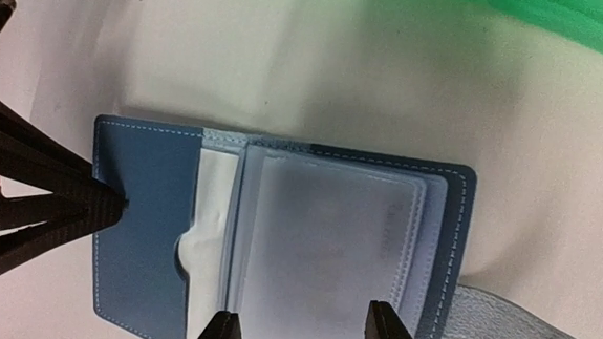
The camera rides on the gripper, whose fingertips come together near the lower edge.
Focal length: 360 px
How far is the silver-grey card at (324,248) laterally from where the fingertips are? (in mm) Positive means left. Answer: -11
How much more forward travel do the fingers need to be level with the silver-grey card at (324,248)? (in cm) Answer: 2.9
